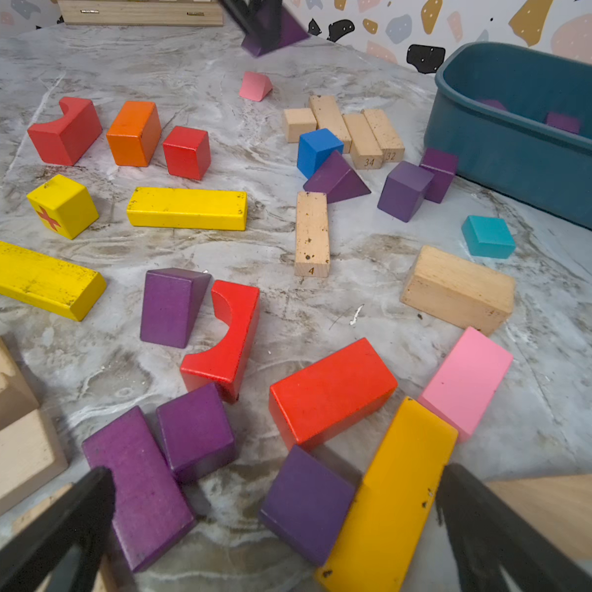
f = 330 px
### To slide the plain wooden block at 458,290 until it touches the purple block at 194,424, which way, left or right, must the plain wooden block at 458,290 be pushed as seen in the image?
left

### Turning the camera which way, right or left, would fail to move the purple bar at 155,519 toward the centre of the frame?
right

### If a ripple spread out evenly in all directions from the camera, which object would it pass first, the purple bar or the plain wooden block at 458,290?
the purple bar

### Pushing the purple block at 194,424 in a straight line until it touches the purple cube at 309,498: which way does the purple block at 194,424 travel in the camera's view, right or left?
right

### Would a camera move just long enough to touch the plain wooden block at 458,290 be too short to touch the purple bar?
no

